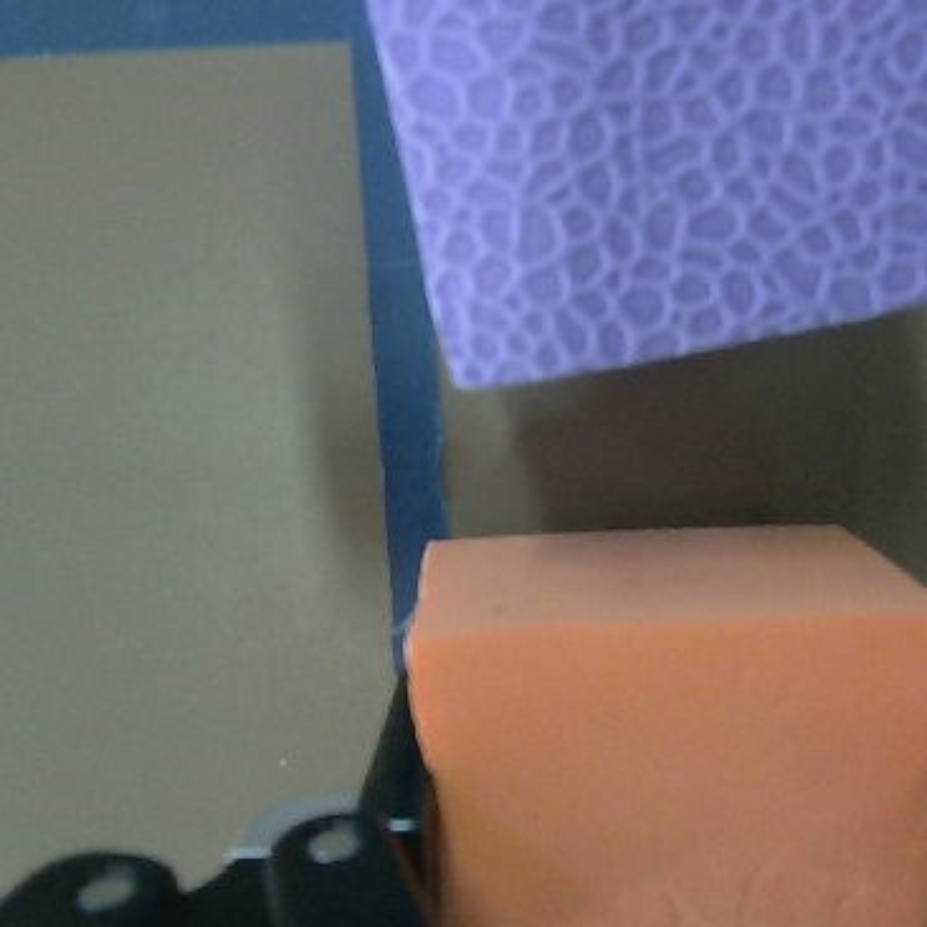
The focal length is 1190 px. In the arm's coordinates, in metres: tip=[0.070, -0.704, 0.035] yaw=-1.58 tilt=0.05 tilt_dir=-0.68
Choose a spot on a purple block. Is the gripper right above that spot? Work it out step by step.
Purple block: pixel (680, 89)
Spot straight below the gripper: (668, 729)
Gap right in the image ~ -0.001 m
Gap up in the image ~ 0.079 m
Image right, in the arm's axes = (cos(yaw), sin(yaw)) = (cos(-1.58), sin(-1.58)) = (-0.009, -1.000)
Image up, in the arm's axes = (-sin(yaw), cos(yaw)) = (1.000, -0.009)
Move = gap right * image right + gap up * image up = -0.001 * (-0.009, -1.000) + 0.079 * (1.000, -0.009) = (0.079, 0.000) m
Goal = tip + move = (0.070, -0.704) + (0.079, 0.000) = (0.149, -0.704) m
Length of the move = sqrt(0.079**2 + 0.000**2) = 0.079 m
Lined up (within 0.02 m)? 0.079 >= 0.02, so no
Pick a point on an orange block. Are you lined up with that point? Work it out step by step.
Orange block: pixel (690, 700)
Spot straight below the gripper: (668, 729)
Gap right in the image ~ 0.000 m
Gap up in the image ~ 0.015 m
Image right, in the arm's axes = (cos(yaw), sin(yaw)) = (cos(-1.58), sin(-1.58)) = (-0.009, -1.000)
Image up, in the arm's axes = (-sin(yaw), cos(yaw)) = (1.000, -0.009)
Move = gap right * image right + gap up * image up = 0.000 * (-0.009, -1.000) + 0.015 * (1.000, -0.009) = (0.015, 0.000) m
Goal = tip + move = (0.070, -0.704) + (0.015, 0.000) = (0.085, -0.704) m
Length of the move = sqrt(0.015**2 + 0.000**2) = 0.015 m
Lined up (within 0.02 m)? 0.015 < 0.02, so yes
